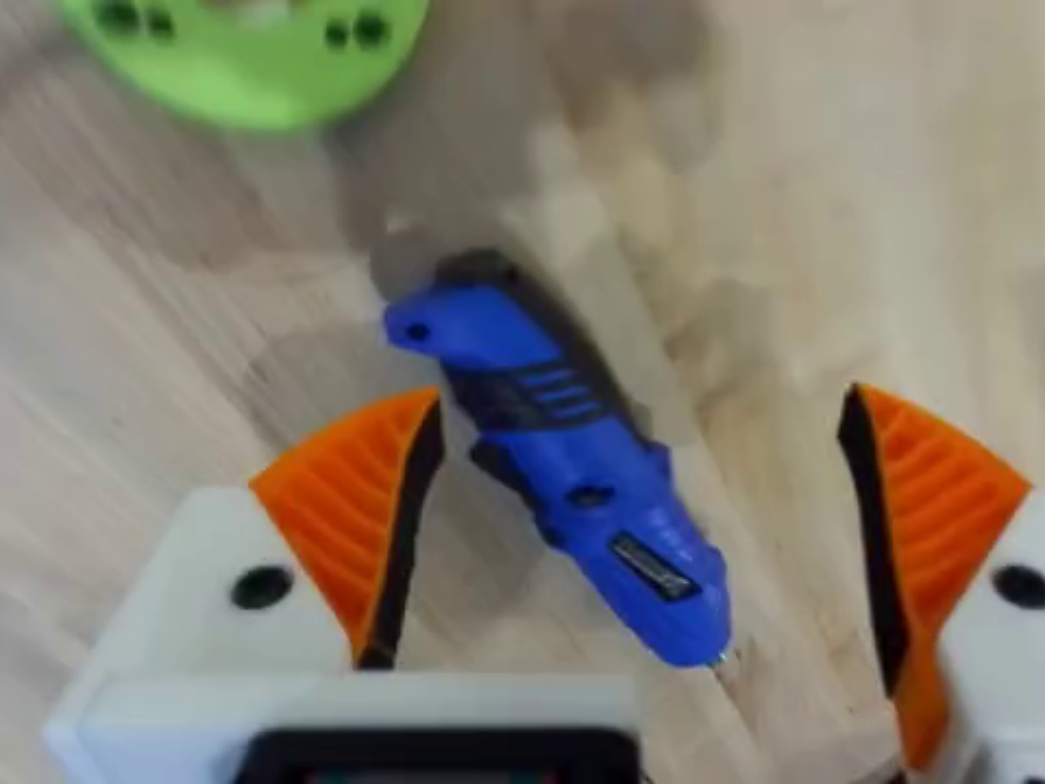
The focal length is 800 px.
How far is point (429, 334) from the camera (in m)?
0.24
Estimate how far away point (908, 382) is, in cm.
36.7
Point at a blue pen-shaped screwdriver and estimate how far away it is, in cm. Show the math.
Location: (560, 480)
Opposite edges: (525, 502), (636, 422)
Span in pixels = sqrt((636 - 525)**2 + (502 - 422)**2) = 137 px
Real span ~ 4.8 cm
Distance = focal length * real span / span in pixels = 800 * 4.8 / 137 = 28.0 cm
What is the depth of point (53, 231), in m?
0.22
